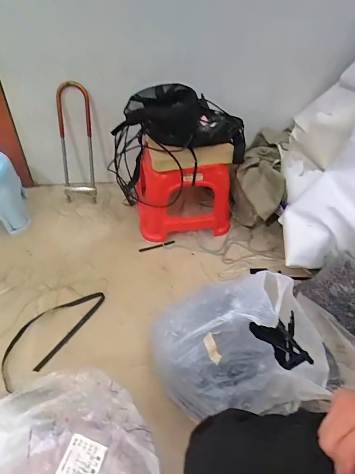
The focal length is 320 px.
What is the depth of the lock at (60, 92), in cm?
106.5
